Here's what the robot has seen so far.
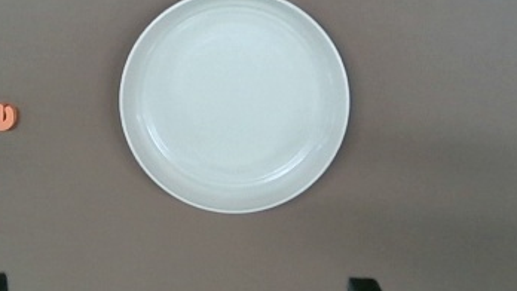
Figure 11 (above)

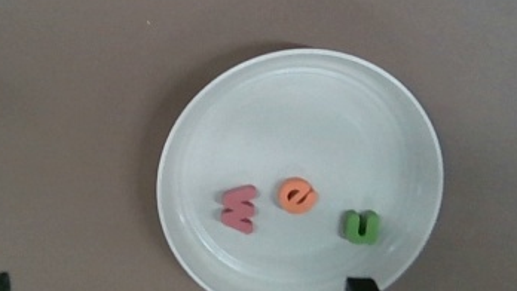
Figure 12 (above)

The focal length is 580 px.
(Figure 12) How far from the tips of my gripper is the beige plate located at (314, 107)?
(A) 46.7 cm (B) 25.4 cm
B
